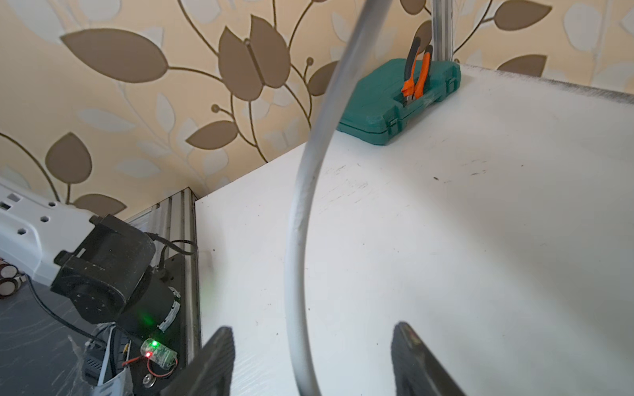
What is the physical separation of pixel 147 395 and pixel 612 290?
1.562ft

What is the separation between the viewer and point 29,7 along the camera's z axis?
378mm

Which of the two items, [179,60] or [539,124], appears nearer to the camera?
[539,124]

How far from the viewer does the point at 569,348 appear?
23.2cm

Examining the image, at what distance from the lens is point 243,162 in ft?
2.15

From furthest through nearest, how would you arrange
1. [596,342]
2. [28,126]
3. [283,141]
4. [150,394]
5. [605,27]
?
[283,141] > [28,126] > [605,27] > [150,394] > [596,342]

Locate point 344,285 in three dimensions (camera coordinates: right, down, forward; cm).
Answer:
(3.3, 10.0, 33.2)

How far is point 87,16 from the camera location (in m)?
0.41

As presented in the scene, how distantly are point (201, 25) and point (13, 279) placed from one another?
60.5 centimetres

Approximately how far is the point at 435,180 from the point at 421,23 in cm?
48.2

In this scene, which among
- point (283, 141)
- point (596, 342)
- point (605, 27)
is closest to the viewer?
point (596, 342)

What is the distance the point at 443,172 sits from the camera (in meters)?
0.41

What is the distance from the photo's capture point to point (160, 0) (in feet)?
1.45

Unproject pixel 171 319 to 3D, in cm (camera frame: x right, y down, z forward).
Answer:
(-19.4, 15.0, 35.0)

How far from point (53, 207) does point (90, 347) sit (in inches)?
8.38

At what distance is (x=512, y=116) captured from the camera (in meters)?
0.46

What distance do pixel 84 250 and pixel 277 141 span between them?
0.47 metres

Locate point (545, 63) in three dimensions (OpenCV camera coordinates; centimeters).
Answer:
(41.1, -22.7, 49.3)

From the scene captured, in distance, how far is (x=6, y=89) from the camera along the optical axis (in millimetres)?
407

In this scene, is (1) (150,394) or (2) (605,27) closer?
(1) (150,394)

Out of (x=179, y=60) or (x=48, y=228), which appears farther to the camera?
(x=179, y=60)

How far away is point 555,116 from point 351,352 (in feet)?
1.50

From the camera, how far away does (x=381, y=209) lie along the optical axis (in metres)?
0.40
